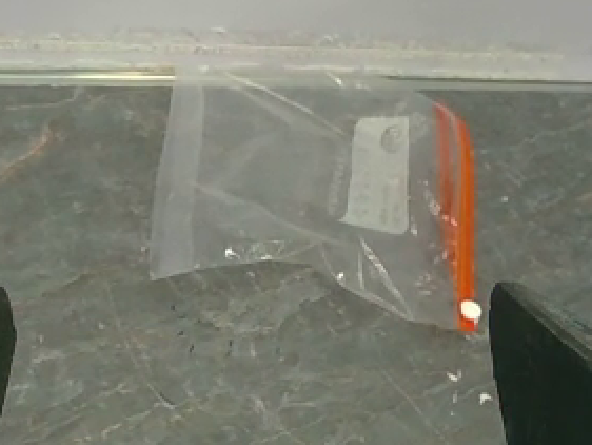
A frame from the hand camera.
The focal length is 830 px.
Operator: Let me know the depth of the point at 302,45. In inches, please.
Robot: The depth is 31.7 in.
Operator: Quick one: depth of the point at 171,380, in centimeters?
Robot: I'd say 51.6 cm.
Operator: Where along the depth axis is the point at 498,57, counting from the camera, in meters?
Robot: Depth: 0.898 m.
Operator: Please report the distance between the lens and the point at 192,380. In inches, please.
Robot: About 20.5 in from the camera.
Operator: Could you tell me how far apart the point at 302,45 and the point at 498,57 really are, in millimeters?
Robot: I'd say 233 mm.
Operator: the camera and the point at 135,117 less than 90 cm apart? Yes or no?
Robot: yes
